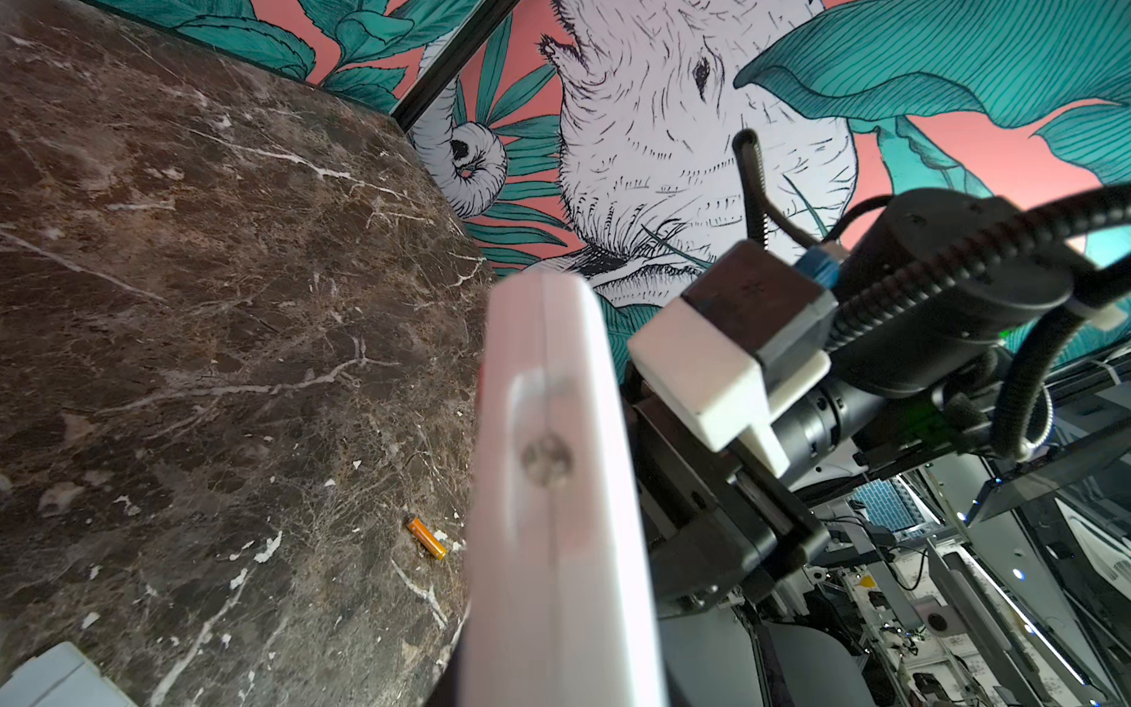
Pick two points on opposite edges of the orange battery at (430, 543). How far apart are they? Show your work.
Real size ≈ 4.3 cm
Opposite edges: (411, 521), (443, 557)
Size in the image = sqrt((443 - 411)^2 + (557 - 521)^2) = 48 px
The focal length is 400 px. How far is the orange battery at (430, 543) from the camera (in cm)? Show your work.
Distance = focal length * real size / size in the image = 400 * 4.3 / 48 = 35.8 cm
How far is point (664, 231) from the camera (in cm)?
73.2
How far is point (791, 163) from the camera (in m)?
0.65
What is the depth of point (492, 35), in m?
0.73
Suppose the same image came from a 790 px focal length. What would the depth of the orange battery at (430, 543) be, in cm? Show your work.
Distance = focal length * real size / size in the image = 790 * 4.3 / 48 = 70.8 cm
